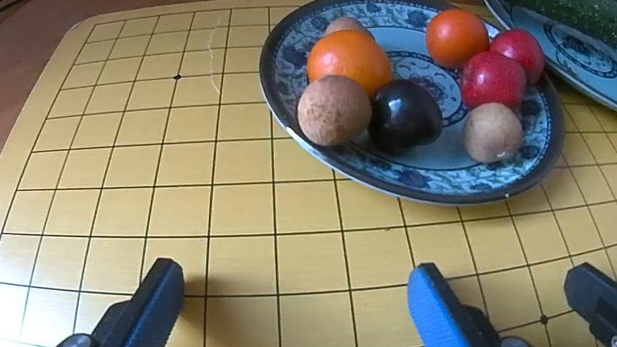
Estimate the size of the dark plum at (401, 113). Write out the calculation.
Actual size ≈ 2.5 cm
Endpoints: (392, 81), (412, 147)
Apparent size = sqrt((412 - 392)^2 + (147 - 81)^2) = 69 px
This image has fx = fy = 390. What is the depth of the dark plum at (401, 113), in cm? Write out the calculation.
Distance from the camera = focal length * actual size / apparent size = 390 * 2.5 / 69 = 14.1 cm
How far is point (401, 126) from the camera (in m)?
0.133
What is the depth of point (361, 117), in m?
0.131
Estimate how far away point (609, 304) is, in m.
0.088
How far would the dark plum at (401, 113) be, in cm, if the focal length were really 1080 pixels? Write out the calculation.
Distance from the camera = focal length * actual size / apparent size = 1080 * 2.5 / 69 = 39.1 cm
